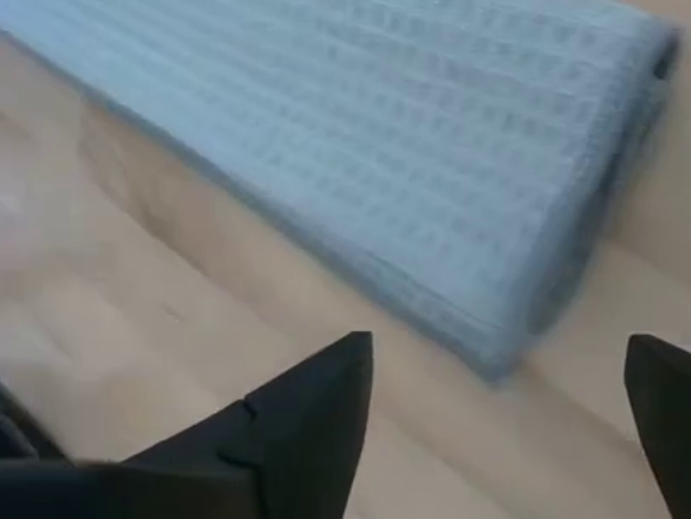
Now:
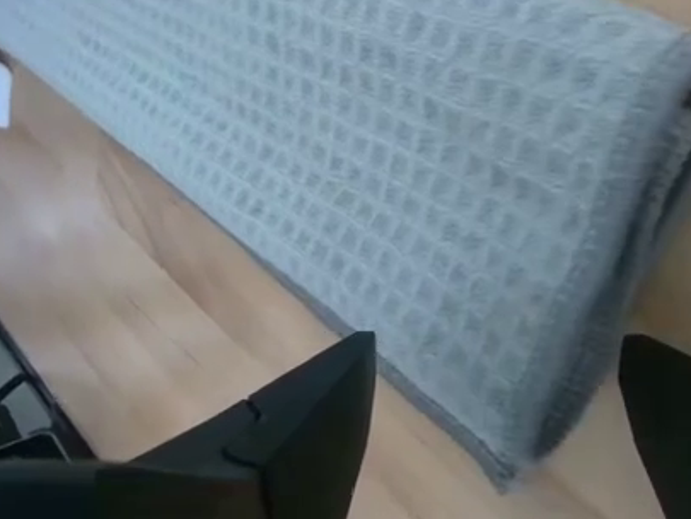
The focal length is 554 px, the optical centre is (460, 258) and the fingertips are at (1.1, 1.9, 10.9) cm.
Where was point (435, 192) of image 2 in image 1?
[452, 136]
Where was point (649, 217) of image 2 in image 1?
[628, 148]
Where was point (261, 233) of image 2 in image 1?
[280, 178]
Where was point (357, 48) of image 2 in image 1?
[388, 20]
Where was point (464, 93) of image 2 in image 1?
[487, 56]
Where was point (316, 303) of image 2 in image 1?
[333, 239]
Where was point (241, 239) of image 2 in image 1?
[258, 189]
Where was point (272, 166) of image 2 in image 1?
[291, 121]
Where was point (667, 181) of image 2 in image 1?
[641, 124]
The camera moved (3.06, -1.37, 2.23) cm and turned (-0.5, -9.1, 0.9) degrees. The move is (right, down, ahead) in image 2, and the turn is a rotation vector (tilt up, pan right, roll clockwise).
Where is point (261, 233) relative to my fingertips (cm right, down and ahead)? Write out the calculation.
Same point in image 1: (280, 178)
Lens distortion: small
Without the rotation = (280, 178) rotated by (0.5, 9.1, -0.9) degrees = (372, 178)
Shift in x = 372 - 261 = 111 px
Pixels from centre = 372 - 460 = -88 px
Depth = (focal length * move right - pixels from centre * move ahead) / shift = (554 * 3.06 - (-88) * 2.23) / 111 = (1695.24 - (-196.24)) / 111 = 1891.48 / 111 = 17.0 cm
Right of the camera = (x - centre x) * depth / focal length = (261 - 460) * 17.0 / 554 = -6.1 cm
Down from the camera = (y - centre y) * depth / focal length = (233 - 258) * 17.0 / 554 = -0.8 cm
Offset = (right, down, depth) - fingertips = (-6.1, -0.8, 17.0) - (1.1, 1.9, 10.9) = (-7.2, -2.7, 6.1) cm
Between the fingers? no
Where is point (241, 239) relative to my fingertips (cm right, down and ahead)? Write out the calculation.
Same point in image 1: (258, 189)
Lens distortion: small
Without the rotation = (258, 189) rotated by (0.5, 9.1, -0.9) degrees = (352, 190)
Shift in x = 352 - 241 = 111 px
Pixels from centre = 352 - 460 = -108 px
Depth = (focal length * move right - pixels from centre * move ahead) / shift = (554 * 3.06 - (-108) * 2.23) / 111 = (1695.24 - (-240.84)) / 111 = 1936.08 / 111 = 17.4 cm
Right of the camera = (x - centre x) * depth / focal length = (241 - 460) * 17.4 / 554 = -6.9 cm
Down from the camera = (y - centre y) * depth / focal length = (239 - 258) * 17.4 / 554 = -0.6 cm
Offset = (right, down, depth) - fingertips = (-6.9, -0.6, 17.4) - (1.1, 1.9, 10.9) = (-8.0, -2.5, 6.5) cm
Between the fingers? no
